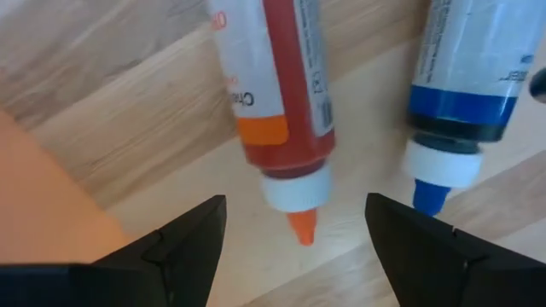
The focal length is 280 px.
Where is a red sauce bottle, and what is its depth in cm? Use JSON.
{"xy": [282, 111], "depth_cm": 8.1}
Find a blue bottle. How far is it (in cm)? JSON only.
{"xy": [465, 94], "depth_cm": 9.1}
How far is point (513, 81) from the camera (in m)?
0.088
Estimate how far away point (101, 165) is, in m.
0.114
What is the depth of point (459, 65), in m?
0.089
